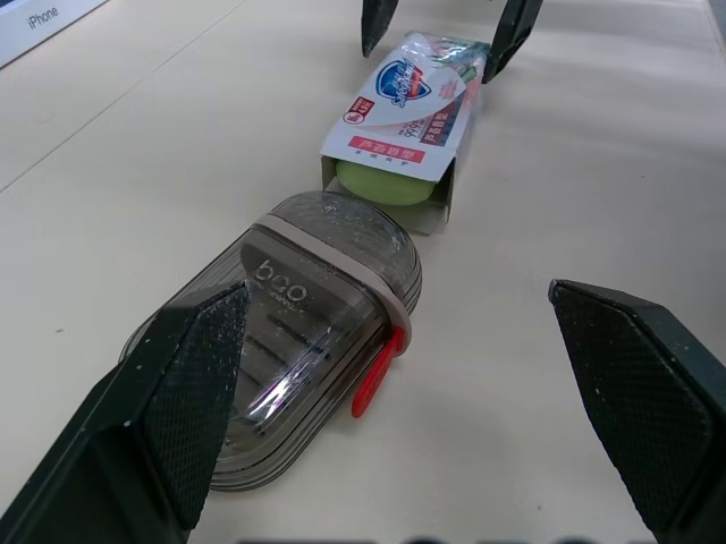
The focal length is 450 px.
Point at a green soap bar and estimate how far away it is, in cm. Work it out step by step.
Pixel: (379, 186)
Edge pixels: (338, 175), (427, 198)
Span in the image = √((427 − 338)² + (198 − 175)²) = 92 px
Actual span ≈ 4.4 cm
Depth = focal length × actual span / span in the image = 450 × 4.4 / 92 = 21.5 cm
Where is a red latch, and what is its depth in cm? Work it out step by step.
Pixel: (391, 350)
Edge pixels: (353, 413), (403, 330)
Span in the image = √((403 − 353)² + (413 − 330)²) = 97 px
Actual span ≈ 3.2 cm
Depth = focal length × actual span / span in the image = 450 × 3.2 / 97 = 14.8 cm
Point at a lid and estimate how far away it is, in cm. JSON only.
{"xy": [525, 17], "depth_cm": 25.1}
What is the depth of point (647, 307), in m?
0.075
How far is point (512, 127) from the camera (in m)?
0.261
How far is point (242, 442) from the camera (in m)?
0.123
